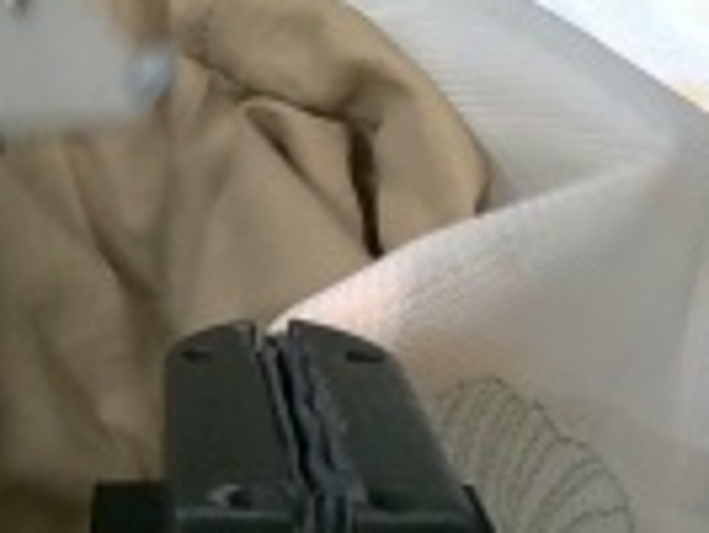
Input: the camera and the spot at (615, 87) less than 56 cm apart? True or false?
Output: True.
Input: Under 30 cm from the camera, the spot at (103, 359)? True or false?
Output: True.
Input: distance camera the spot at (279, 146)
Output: ~23.6 cm.
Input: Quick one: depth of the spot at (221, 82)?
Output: ~24.5 cm.
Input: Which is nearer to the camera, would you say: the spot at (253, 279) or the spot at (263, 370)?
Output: The spot at (263, 370).
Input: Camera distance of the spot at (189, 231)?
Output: ~22.8 cm.
